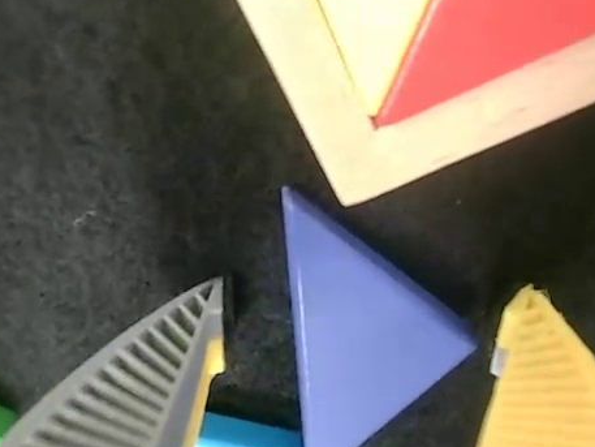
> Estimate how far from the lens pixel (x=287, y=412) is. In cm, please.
~13.3 centimeters
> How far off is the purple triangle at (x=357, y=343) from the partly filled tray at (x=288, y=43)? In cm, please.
~5.8 centimeters
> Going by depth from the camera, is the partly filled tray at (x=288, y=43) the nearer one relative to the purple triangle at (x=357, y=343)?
yes
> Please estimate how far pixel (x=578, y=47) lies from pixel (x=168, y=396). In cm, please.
~8.0 centimeters
